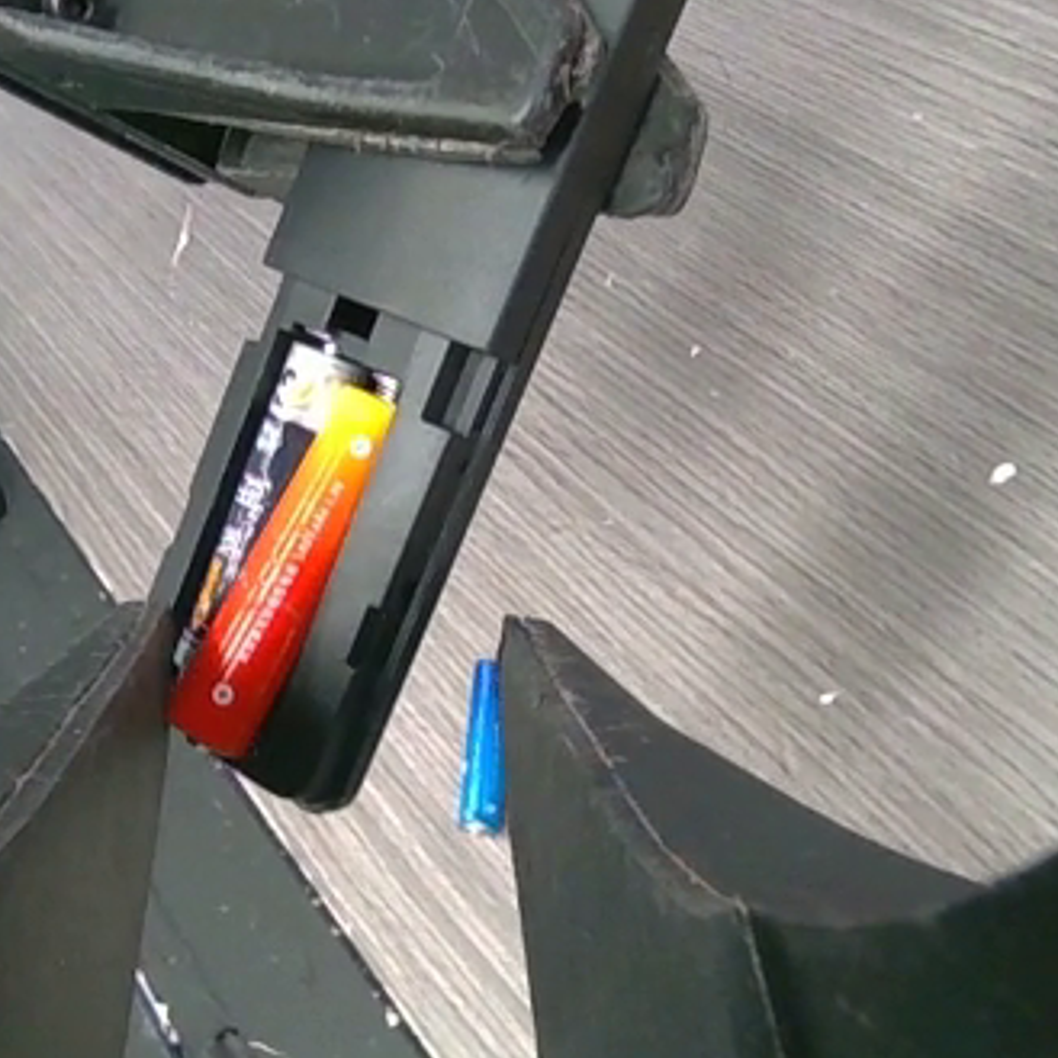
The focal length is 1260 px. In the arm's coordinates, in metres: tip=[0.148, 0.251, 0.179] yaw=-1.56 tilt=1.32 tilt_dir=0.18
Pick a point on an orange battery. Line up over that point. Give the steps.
Orange battery: at (226, 693)
Spot straight below the gripper: (332, 636)
Offset right in the picture ≈ -0.004 m
Offset up in the picture ≈ -0.009 m
Picture right, in the arm's axes = (cos(yaw), sin(yaw)) = (cos(-1.56), sin(-1.56)) = (0.011, -1.000)
Picture up, in the arm's axes = (-sin(yaw), cos(yaw)) = (1.000, 0.011)
Move = offset right × picture right + offset up × picture up = -0.004 × (0.011, -1.000) + (-0.009) × (1.000, 0.011) = (-0.009, 0.004) m
Goal = tip + move = (0.148, 0.251) + (-0.009, 0.004) = (0.139, 0.255) m
Distance to move = √((-0.009)² + 0.004²) = 0.010 m
Lined up already (within 0.02 m)? 0.010 < 0.02, so yes
